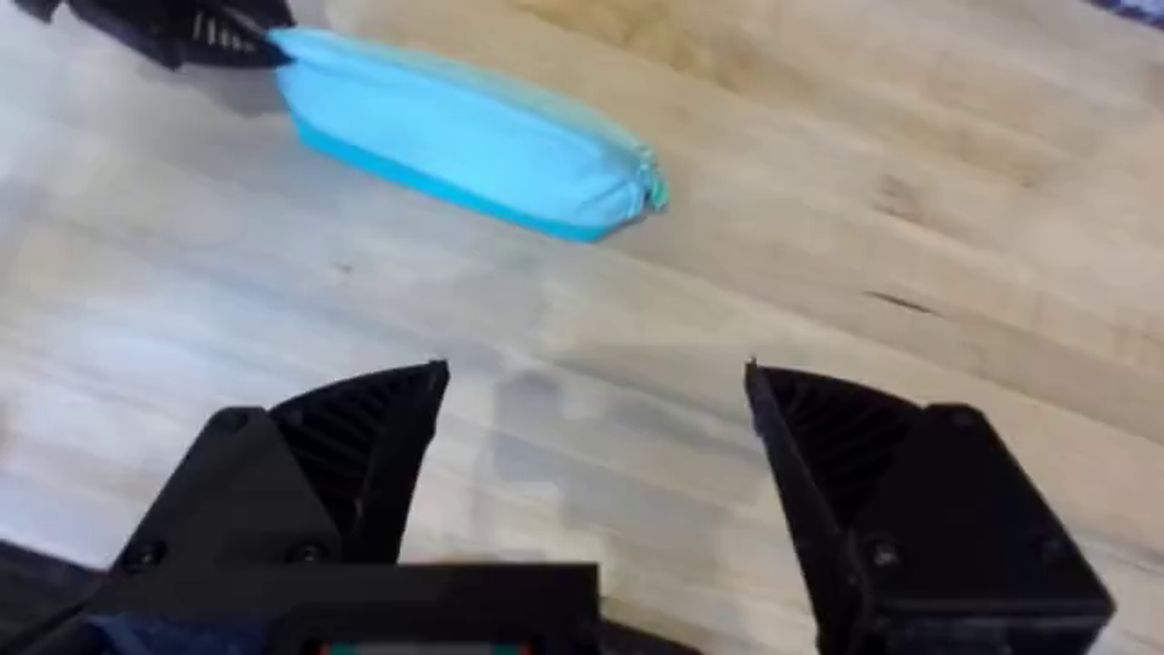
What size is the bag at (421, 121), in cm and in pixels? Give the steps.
Real size: about 25.3 cm
Edge pixels: (277, 74), (666, 201)
Size in pixels = sqrt((666 - 277)^2 + (201 - 74)^2) = 409 px
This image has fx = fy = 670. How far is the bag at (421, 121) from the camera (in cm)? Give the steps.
Depth = focal length * real size / size in pixels = 670 * 25.3 / 409 = 41.4 cm
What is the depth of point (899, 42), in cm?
48.5
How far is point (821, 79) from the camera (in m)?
0.48
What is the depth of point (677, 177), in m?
0.47
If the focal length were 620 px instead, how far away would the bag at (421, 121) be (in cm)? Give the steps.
Depth = focal length * real size / size in pixels = 620 * 25.3 / 409 = 38.4 cm
